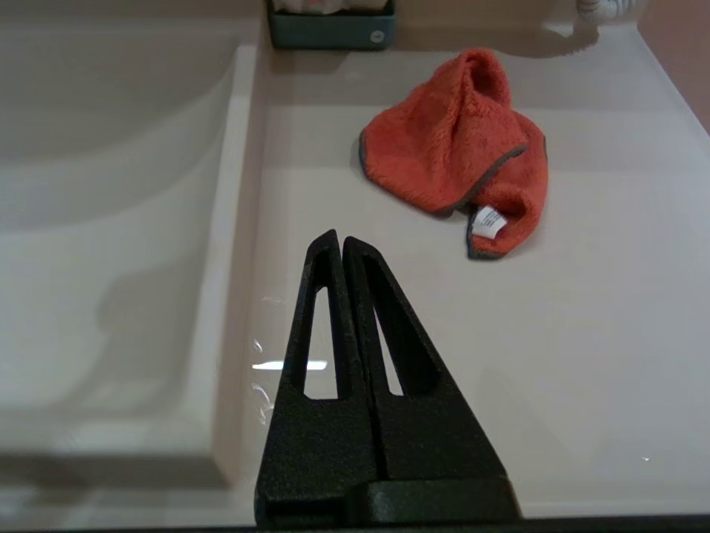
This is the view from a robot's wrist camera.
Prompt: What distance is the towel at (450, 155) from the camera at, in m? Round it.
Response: Approximately 0.33 metres.

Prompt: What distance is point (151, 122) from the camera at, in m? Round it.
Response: Approximately 0.38 metres.

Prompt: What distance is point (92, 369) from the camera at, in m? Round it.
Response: Approximately 0.30 metres.

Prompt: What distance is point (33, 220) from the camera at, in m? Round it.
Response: Approximately 0.37 metres.

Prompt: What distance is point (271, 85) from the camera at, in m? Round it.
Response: Approximately 0.40 metres.

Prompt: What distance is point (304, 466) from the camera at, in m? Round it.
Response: Approximately 0.07 metres.

